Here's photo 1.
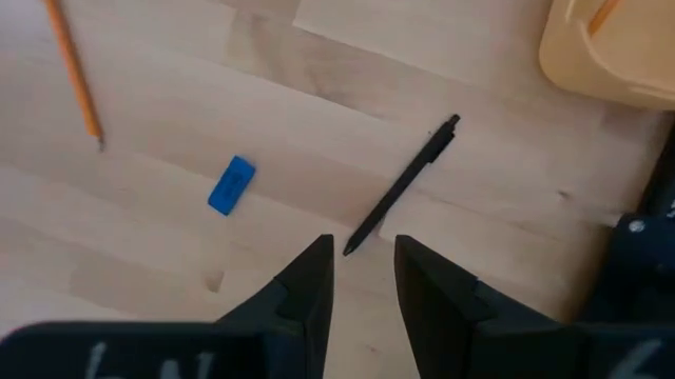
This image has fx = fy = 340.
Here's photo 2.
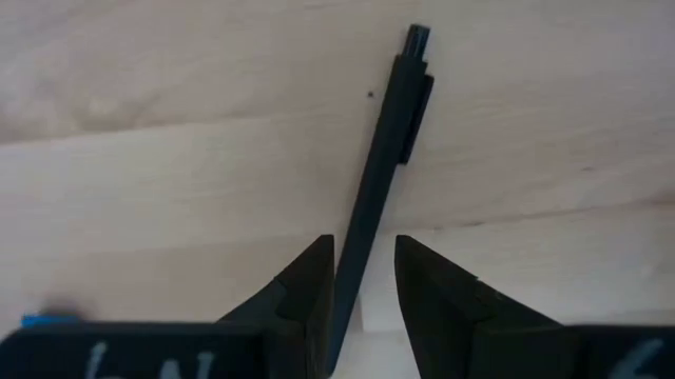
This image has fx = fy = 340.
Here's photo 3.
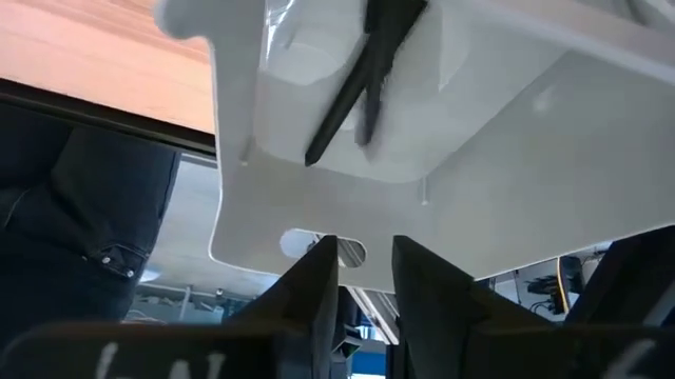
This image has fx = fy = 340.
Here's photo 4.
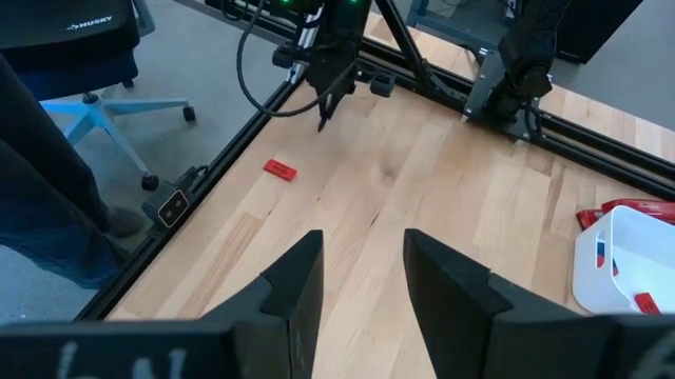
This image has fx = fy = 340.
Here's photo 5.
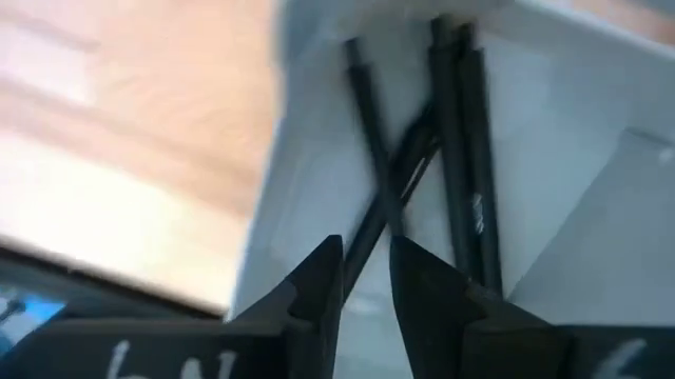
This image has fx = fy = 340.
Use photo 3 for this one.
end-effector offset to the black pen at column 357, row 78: left 0.1 centimeters, up 4.8 centimeters, forward 7.3 centimeters
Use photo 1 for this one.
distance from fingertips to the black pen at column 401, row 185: 17.6 centimeters
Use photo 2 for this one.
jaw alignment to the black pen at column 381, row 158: right 0.3 centimeters, up 2.6 centimeters
